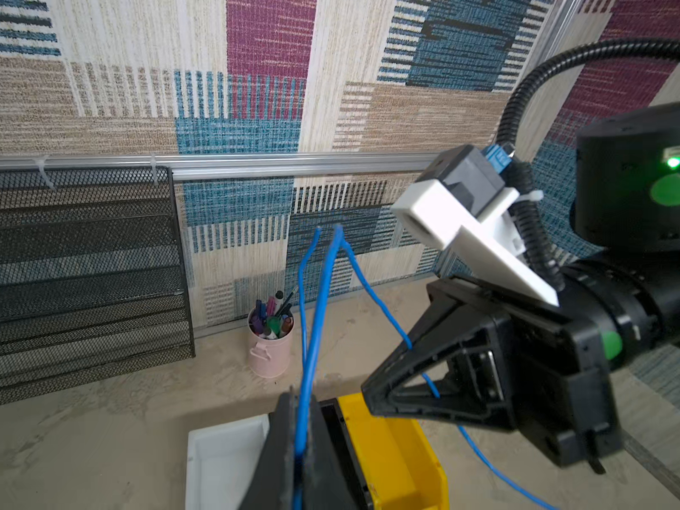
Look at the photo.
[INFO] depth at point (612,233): 18.1 cm
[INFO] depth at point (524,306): 16.9 cm
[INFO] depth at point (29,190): 32.4 cm
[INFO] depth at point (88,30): 29.9 cm
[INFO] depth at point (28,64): 28.7 cm
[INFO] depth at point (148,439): 45.3 cm
